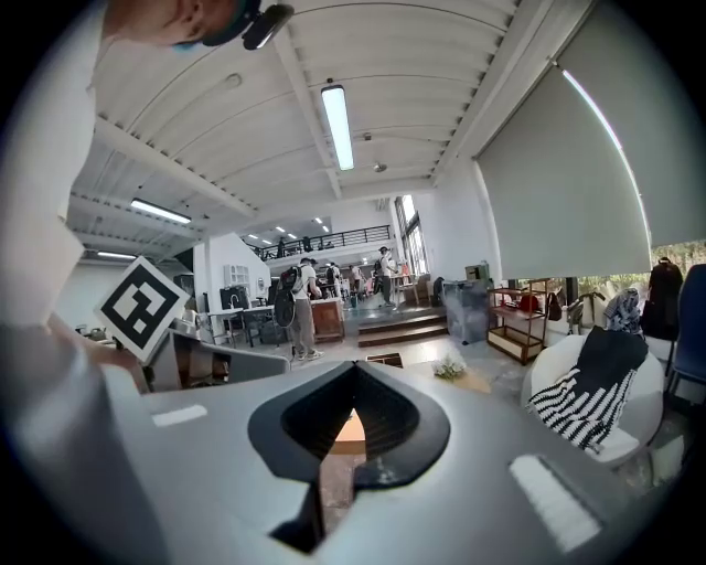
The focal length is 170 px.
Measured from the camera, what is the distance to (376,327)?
2.779 metres

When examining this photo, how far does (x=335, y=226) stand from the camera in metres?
4.570

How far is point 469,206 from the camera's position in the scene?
2022 millimetres

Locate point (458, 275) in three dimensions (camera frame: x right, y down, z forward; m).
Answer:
(1.811, -0.036, 2.642)

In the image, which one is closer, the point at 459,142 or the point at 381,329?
the point at 459,142

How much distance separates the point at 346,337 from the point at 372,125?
10.889 ft

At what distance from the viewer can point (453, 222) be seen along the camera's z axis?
2520mm

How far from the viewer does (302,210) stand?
3.033m

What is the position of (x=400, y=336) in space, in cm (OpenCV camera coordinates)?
(69.2, 89.5, 239.3)

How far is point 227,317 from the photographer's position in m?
2.994

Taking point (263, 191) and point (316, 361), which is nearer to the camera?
point (316, 361)

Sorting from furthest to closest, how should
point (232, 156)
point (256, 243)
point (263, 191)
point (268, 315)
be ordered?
point (256, 243) > point (268, 315) > point (263, 191) > point (232, 156)

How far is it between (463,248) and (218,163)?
3863mm

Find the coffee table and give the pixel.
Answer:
(344,429)

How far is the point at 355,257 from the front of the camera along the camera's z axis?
4.604 metres

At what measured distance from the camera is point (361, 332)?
2.782 metres

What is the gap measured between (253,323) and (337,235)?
3.093m

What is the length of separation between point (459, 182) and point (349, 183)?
6.228 ft
